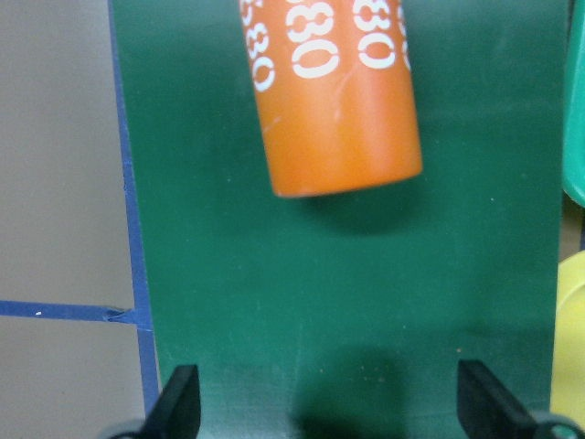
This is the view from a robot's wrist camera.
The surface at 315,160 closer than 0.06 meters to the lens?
No.
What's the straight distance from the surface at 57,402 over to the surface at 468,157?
About 0.282 meters apart.
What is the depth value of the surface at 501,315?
It's about 0.150 meters away.
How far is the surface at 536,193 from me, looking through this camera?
0.141 meters or so.
